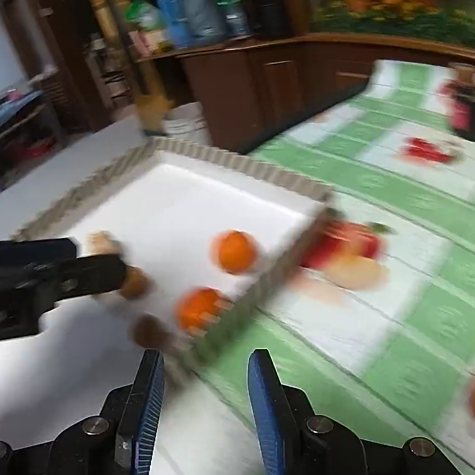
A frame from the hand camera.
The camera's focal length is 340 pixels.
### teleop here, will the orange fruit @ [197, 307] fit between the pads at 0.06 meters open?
Yes

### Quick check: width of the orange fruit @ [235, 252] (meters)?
0.032 meters

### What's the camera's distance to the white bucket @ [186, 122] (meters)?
1.750 meters

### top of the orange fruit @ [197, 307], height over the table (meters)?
0.031 meters

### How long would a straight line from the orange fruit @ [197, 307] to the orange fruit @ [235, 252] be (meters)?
0.056 meters

